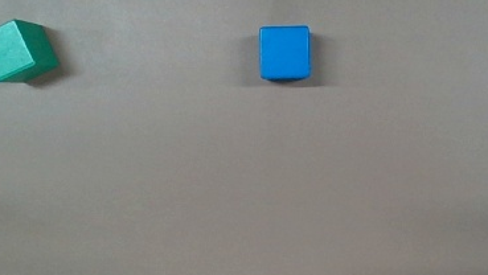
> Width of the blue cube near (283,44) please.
1.9 inches
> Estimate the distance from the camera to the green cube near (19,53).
20.5 inches
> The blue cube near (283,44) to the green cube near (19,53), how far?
10.7 inches
